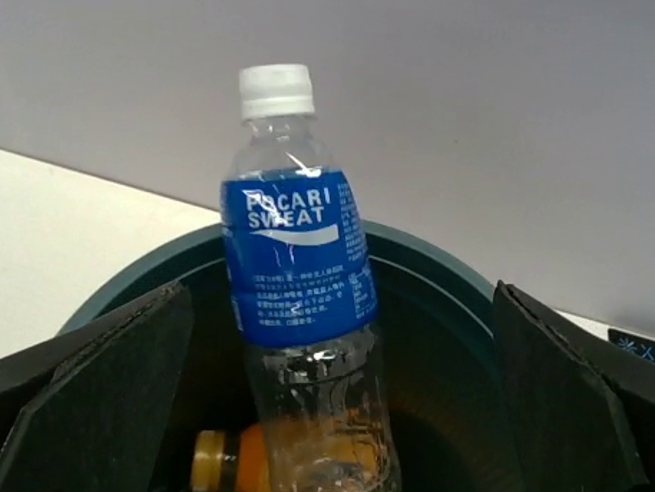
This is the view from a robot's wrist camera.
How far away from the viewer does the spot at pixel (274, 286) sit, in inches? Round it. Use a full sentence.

The estimated depth of the spot at pixel (274, 286) from the camera is 8 in.

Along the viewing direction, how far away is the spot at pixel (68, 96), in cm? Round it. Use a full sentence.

The spot at pixel (68, 96) lies at roughly 53 cm from the camera.

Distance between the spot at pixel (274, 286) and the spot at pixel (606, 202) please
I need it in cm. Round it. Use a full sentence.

The 3D distance between the spot at pixel (274, 286) and the spot at pixel (606, 202) comes to 36 cm.

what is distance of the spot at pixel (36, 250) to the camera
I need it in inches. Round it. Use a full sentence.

From where the picture was taken, the spot at pixel (36, 250) is about 21 in away.

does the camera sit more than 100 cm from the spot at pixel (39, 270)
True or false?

false

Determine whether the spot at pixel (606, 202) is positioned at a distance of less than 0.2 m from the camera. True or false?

false

